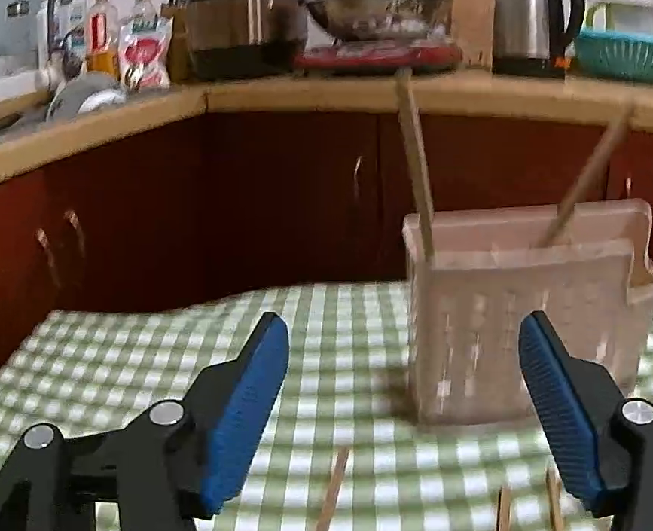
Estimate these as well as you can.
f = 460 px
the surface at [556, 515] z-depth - 22.9 centimetres
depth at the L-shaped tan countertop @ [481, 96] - 61.0 centimetres
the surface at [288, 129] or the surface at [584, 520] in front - the surface at [584, 520]
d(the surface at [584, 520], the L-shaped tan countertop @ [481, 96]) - 56.6 centimetres
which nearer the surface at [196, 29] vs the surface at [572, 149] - the surface at [572, 149]
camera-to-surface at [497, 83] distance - 68.8 centimetres
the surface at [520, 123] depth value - 61.1 centimetres
